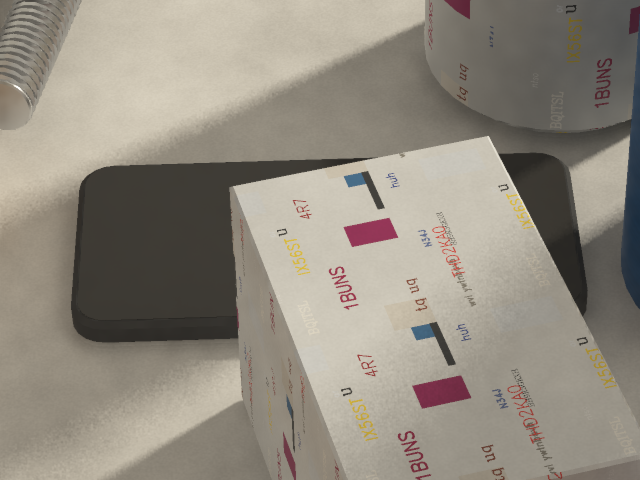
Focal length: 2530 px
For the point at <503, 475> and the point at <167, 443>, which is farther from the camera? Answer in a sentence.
Measured from the camera, the farther of the point at <503, 475> and the point at <167, 443> is the point at <167, 443>.
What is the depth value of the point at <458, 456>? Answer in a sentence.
The distance between the lens and the point at <458, 456> is 56.9 cm.
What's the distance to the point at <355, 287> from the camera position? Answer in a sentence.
Seen from the camera, the point at <355, 287> lies at a depth of 61.1 cm.
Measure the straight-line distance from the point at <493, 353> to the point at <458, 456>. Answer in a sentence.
The 3D distance between the point at <493, 353> and the point at <458, 456> comes to 3.4 cm.
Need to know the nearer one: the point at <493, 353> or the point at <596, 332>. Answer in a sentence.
Of the point at <493, 353> and the point at <596, 332>, nearest the camera position is the point at <493, 353>.
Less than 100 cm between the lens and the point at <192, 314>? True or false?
true
